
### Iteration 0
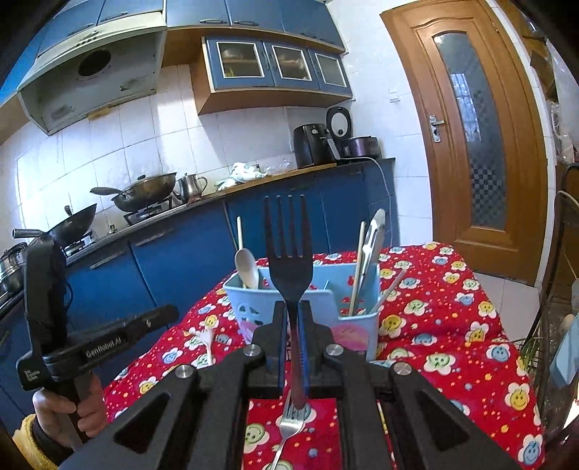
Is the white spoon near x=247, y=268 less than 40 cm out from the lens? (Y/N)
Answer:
Y.
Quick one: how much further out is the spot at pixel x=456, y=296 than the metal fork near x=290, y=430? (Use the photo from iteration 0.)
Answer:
11.0 cm.
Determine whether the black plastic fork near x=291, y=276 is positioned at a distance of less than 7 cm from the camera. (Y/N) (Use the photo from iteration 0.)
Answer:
N.

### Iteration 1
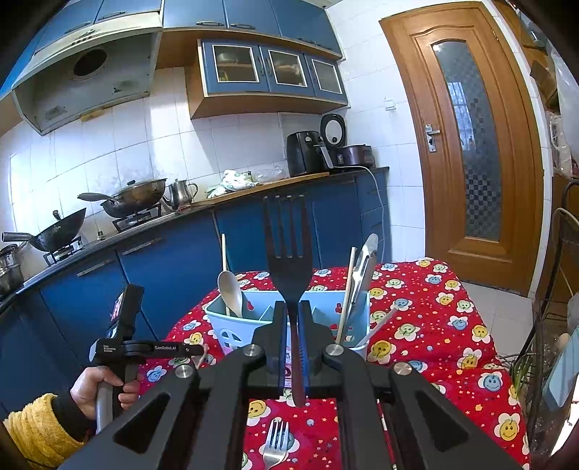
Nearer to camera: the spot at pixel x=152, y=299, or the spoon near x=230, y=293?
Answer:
The spoon near x=230, y=293.
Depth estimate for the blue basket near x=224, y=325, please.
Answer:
24.2 cm.
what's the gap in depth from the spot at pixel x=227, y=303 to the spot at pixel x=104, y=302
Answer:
26.5 cm.
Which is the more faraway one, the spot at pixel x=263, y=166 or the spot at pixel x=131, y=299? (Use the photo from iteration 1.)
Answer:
The spot at pixel x=263, y=166.
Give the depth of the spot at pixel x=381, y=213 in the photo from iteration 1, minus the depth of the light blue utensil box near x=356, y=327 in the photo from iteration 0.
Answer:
120.9 cm.
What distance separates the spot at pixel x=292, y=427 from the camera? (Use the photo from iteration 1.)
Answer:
18.1 cm.
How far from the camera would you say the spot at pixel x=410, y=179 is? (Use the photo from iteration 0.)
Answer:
133.5 cm.
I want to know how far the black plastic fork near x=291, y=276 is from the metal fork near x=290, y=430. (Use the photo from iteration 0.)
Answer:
16.9 cm.
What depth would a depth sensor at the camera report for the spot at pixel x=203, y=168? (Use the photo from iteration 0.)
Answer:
116.7 cm.
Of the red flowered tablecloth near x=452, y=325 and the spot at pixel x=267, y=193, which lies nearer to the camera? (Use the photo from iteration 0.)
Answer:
The red flowered tablecloth near x=452, y=325.
